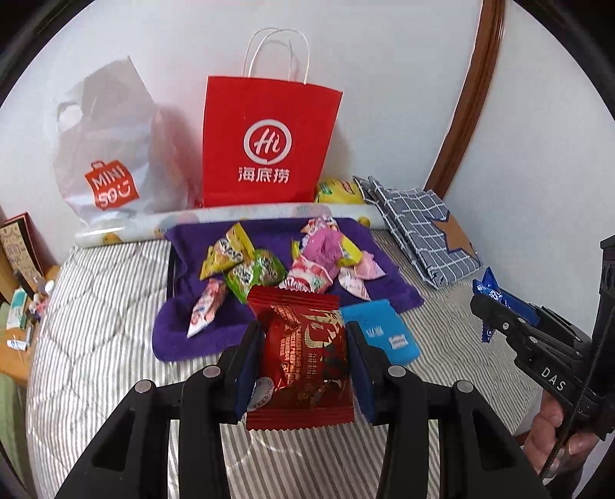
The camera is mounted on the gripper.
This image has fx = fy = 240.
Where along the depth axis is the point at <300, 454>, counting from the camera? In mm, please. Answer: The camera is 178 millimetres from the point at <300, 454>.
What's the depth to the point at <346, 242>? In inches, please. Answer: Somewhere near 13.4 inches.
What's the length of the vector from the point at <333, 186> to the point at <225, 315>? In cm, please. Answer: The distance is about 39.2 centimetres.
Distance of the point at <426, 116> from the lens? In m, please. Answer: That's 0.502 metres.
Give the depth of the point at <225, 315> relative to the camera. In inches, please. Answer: 10.7 inches or so.
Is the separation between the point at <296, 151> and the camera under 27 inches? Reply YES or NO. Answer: YES
